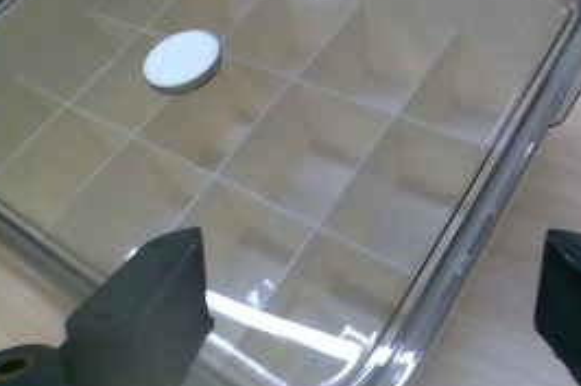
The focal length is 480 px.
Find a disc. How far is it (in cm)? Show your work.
Pixel: (184, 57)
Endpoints: (147, 79), (220, 43)
Size in the image = √((220 - 147)² + (79 - 43)²) = 81 px
Real size ≈ 3.4 cm
Distance from the camera = focal length × real size / size in the image = 480 × 3.4 / 81 = 20.1 cm
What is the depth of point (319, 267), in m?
0.20
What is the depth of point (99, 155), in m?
0.28
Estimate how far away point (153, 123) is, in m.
0.24
